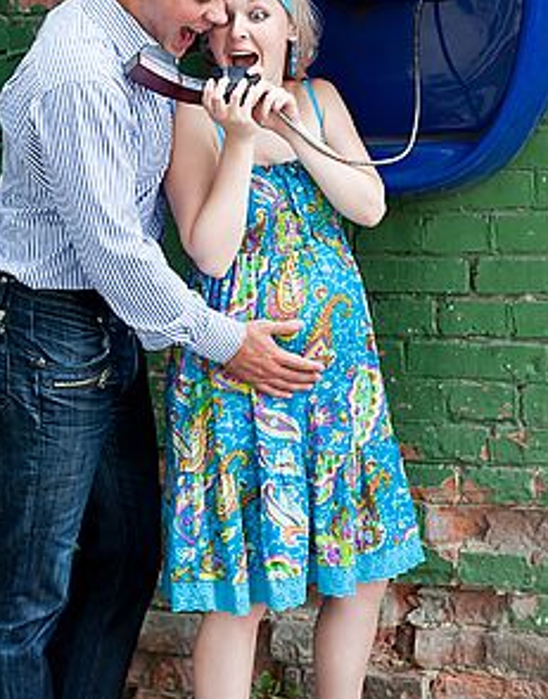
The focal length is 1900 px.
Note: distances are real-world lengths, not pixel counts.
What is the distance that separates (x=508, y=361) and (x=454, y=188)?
39cm

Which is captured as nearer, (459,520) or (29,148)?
(29,148)

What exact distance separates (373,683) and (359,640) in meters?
0.30

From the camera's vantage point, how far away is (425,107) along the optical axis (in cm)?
396

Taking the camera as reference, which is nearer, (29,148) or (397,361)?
(29,148)

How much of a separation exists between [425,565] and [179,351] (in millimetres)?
832

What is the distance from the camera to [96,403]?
3.65m

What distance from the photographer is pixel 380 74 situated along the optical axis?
3.96 meters

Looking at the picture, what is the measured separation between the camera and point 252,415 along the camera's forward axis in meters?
3.70

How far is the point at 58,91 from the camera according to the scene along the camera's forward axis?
3.39m

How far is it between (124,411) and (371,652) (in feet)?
2.84

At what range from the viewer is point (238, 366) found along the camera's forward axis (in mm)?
3622

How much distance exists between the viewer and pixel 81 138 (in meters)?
3.38

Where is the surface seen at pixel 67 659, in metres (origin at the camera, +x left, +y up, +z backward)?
(0.42, -0.64, -3.96)

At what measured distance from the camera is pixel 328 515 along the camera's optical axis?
378cm

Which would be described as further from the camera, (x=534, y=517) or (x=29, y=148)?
(x=534, y=517)

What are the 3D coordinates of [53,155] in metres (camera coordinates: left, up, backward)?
(0.40, 0.35, -3.42)

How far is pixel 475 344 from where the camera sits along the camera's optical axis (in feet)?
13.4

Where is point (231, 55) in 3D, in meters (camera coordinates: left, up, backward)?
(0.08, 0.56, -3.57)

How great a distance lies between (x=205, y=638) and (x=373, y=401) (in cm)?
58

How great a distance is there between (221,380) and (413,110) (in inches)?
28.9
